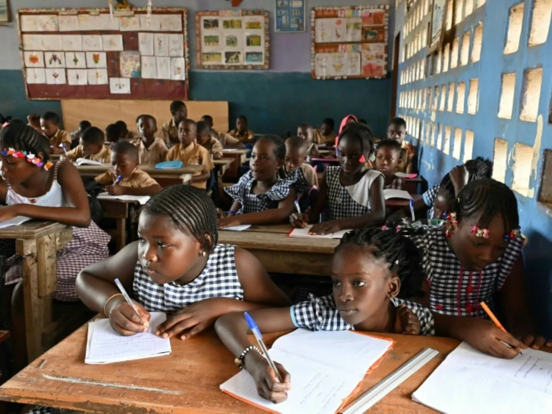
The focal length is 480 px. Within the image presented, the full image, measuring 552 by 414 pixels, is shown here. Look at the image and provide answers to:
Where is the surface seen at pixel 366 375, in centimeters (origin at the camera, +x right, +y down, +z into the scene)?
(18, 33, 94)

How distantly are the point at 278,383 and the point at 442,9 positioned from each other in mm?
2898

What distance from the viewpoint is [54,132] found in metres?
6.91

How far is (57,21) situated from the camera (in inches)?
320

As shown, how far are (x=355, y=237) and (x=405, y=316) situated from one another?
24 cm

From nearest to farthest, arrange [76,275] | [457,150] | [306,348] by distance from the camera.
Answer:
[306,348], [76,275], [457,150]

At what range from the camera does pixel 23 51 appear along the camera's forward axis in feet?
27.2

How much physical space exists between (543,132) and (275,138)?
4.32ft

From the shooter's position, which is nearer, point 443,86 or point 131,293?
point 131,293

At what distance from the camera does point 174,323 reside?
1.10 metres

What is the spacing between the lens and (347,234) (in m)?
1.19

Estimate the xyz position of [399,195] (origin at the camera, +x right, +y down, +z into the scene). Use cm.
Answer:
(77, -7, 301)

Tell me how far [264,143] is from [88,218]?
890 millimetres

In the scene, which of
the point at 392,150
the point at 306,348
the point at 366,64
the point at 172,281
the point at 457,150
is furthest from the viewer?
the point at 366,64

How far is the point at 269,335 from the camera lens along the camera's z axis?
1110 millimetres

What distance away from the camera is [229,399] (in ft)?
2.80

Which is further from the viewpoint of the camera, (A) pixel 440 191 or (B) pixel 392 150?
(B) pixel 392 150

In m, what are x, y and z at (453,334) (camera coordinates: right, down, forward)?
(0.41, 0.30, 1.11)

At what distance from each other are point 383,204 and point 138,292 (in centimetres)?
137

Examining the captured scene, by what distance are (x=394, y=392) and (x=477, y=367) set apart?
0.21 m

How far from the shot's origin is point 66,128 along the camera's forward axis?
27.5 feet

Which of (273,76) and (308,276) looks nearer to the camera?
(308,276)

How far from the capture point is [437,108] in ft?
11.1
